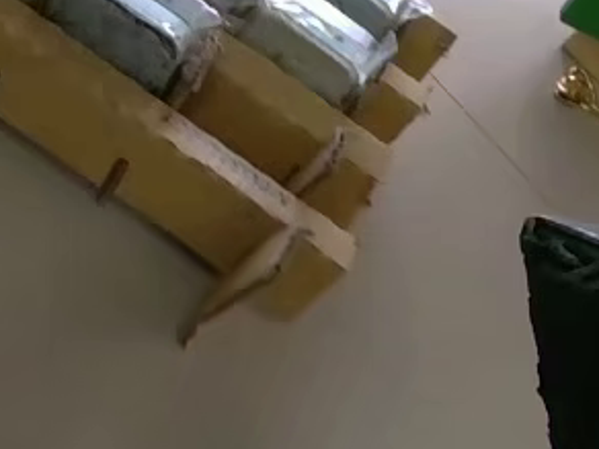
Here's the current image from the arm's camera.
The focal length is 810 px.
From the viewpoint of this photo, the spot at x=257, y=302 is 25.2 centimetres away.
The camera is separated from the spot at x=298, y=238 by 23.6 centimetres.
The camera sees the spot at x=470, y=74 at a depth of 39.6 centimetres.
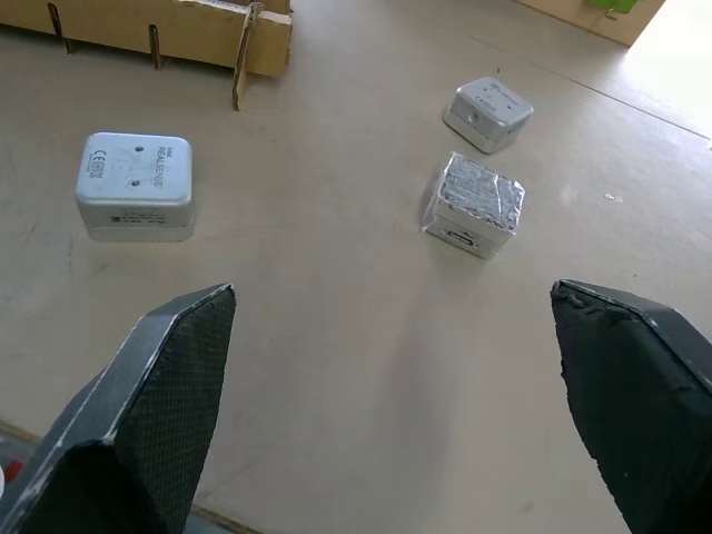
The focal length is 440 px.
From the viewpoint of this photo, the spot at x=315, y=287 is 18.2 centimetres away.
The camera is separated from the spot at x=624, y=28 by 44.9 centimetres.
The camera sees the spot at x=464, y=111 at a depth of 26.9 centimetres.
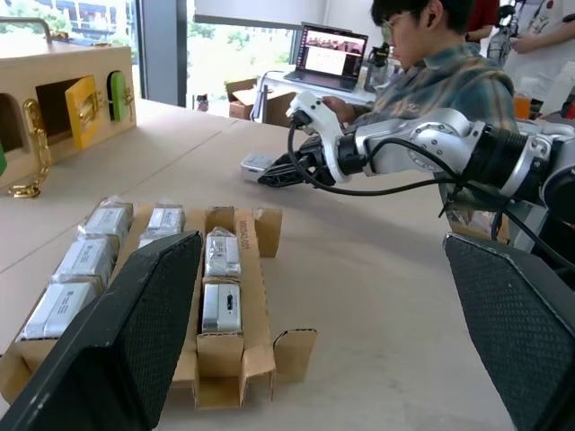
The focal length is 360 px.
From the viewpoint of this photo, the spot at x=479, y=340 is 8.3 centimetres away.
The camera is separated from the spot at x=302, y=267 by 32.1 centimetres.
The camera sees the spot at x=256, y=383 at a depth of 21.2 centimetres.
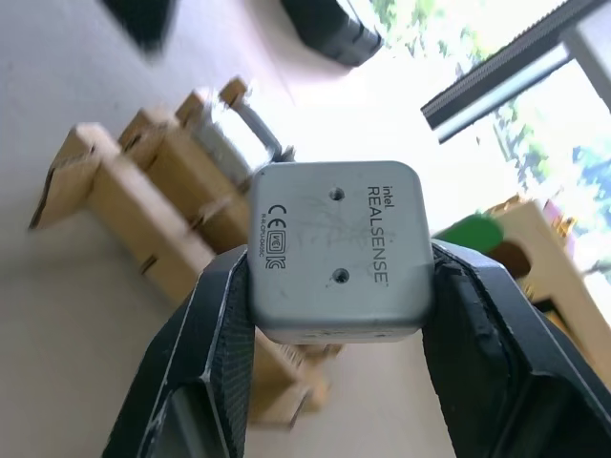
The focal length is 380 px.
From the viewpoint of this photo, the spot at x=177, y=183 is 19.3 centimetres away.
The camera is separated from the spot at x=84, y=135 by 15.4 centimetres.
The camera sees the spot at x=347, y=311 at a depth of 8.2 centimetres.
